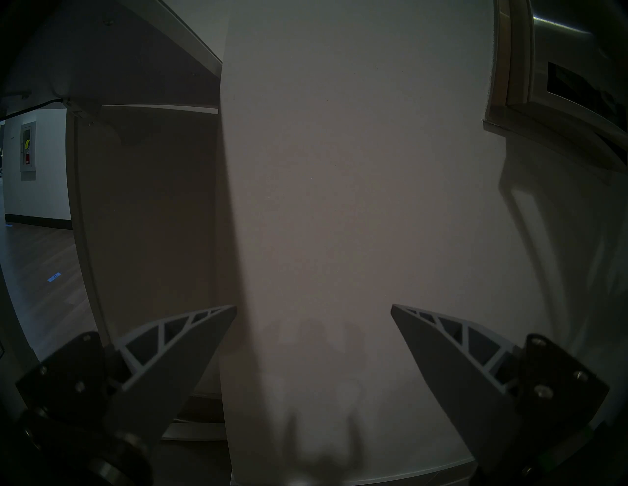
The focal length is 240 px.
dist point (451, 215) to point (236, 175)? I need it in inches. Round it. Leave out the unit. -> 9
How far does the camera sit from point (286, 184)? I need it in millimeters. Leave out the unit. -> 236
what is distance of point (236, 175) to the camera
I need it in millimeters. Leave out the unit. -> 229
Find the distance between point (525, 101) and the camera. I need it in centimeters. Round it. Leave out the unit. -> 19
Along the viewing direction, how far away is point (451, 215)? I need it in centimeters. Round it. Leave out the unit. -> 26
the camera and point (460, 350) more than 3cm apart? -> Yep
